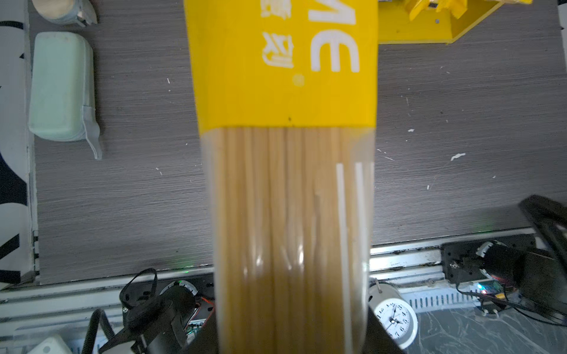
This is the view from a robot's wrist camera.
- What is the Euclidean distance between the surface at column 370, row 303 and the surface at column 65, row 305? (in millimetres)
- Approximately 547 mm
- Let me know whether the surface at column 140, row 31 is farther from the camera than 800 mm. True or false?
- False
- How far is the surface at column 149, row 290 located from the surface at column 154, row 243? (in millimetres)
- Approximately 78 mm
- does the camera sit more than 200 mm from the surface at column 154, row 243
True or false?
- True
